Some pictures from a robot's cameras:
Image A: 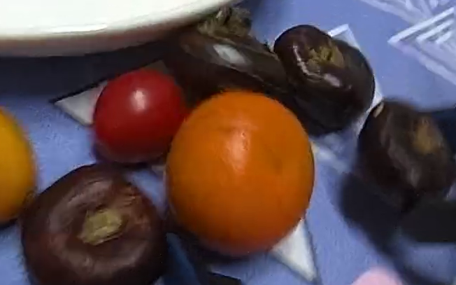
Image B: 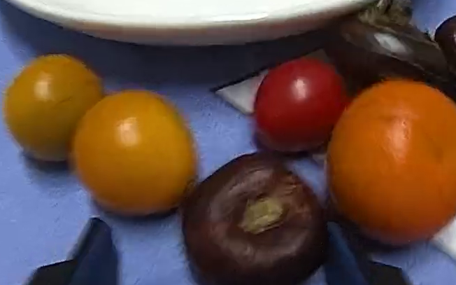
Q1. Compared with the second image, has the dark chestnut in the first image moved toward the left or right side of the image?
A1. left

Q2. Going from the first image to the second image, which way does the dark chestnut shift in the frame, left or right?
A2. right

